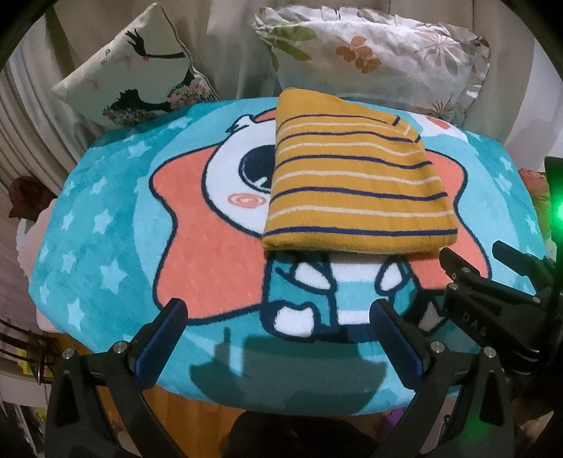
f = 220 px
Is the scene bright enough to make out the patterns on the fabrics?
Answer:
Yes, the scene is well lit and the patterns are easy to see.
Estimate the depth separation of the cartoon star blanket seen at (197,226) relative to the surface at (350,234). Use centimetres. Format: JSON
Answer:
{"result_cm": 6.6}
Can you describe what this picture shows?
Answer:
A folded yellow cloth with dark and pale stripes lies on a blue cartoon-print sheet with stars, with patterned pillows behind it and black gripper parts in front.
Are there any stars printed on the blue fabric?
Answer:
Yes, there are pale stars on the blue fabric.
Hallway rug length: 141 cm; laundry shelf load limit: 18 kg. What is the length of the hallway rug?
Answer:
141 cm
